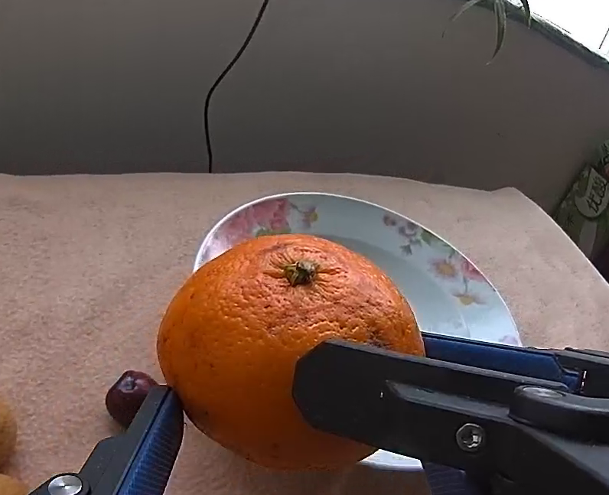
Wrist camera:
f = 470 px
> I want to know how far the spot at pixel (54, 376) is from the camera. No need to be exact. Answer in a sentence.
The distance between the camera and the spot at pixel (54, 376) comes out to 18 centimeters.
> I want to know how far the spot at pixel (520, 473) is from the camera. No need to be exact. Answer in a sentence.
The distance between the camera and the spot at pixel (520, 473) comes out to 6 centimeters.
> I want to know how far the spot at pixel (447, 210) is from the camera. No need to be exact. Answer in a sentence.
The distance between the camera and the spot at pixel (447, 210) comes out to 40 centimeters.
> I want to know how far the spot at pixel (419, 276) is from the camera. No need to be exact. Answer in a sentence.
The distance between the camera and the spot at pixel (419, 276) comes out to 29 centimeters.
> I want to know how far the spot at pixel (287, 271) is from the camera. No need to be exact. Answer in a sentence.
The distance between the camera and the spot at pixel (287, 271) comes out to 11 centimeters.
> I want to know how far the spot at pixel (373, 92) is from the camera. No need to be exact. Answer in a sentence.
The distance between the camera and the spot at pixel (373, 92) comes out to 51 centimeters.
